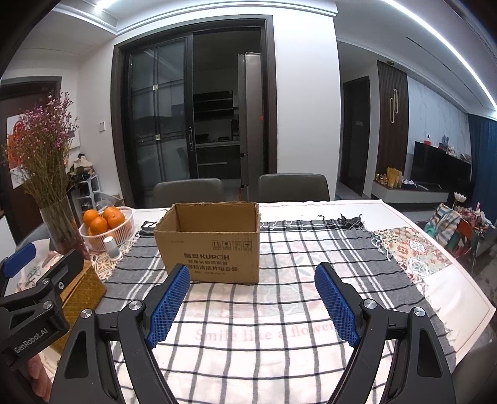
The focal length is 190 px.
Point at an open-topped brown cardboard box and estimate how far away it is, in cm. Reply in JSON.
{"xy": [211, 245], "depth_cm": 38.5}
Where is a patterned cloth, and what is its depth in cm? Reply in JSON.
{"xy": [413, 249], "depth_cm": 49.3}
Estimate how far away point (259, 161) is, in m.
1.83
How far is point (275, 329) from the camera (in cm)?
32.1
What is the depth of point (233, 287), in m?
0.43
